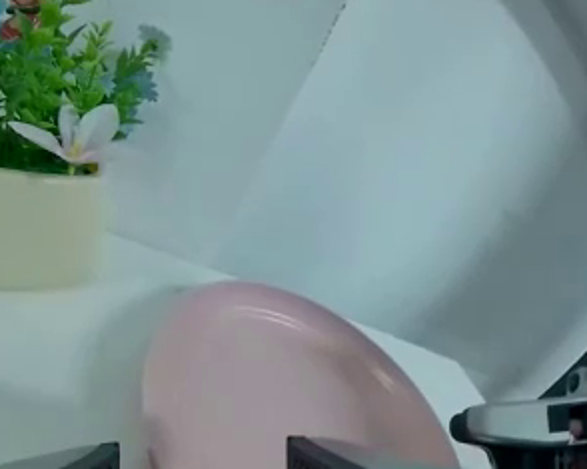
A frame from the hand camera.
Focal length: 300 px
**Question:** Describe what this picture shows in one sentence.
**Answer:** A pink plate sits on a white surface near a cream pot of green leaves and flowers, with dark gripper parts showing at the bottom edge and a black and silver object at the right.

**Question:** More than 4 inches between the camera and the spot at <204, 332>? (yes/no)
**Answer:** Yes

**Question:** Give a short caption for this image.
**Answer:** Pink plate beside a potted flower plant

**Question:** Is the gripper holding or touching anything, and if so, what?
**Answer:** The gripper doesn't appear to be holding anything.

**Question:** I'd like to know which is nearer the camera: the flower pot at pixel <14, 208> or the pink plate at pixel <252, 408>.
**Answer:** The flower pot

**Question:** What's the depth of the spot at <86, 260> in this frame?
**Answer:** Roughly 6.8 inches

